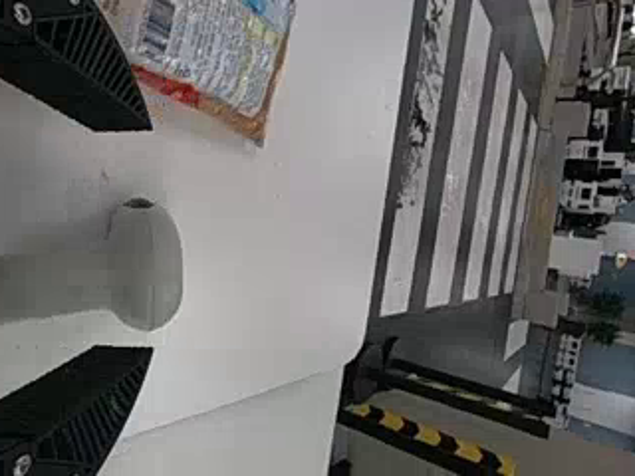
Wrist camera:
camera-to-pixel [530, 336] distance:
8.14 m
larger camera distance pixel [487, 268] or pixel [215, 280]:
pixel [487, 268]
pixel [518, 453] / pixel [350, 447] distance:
0.83 m
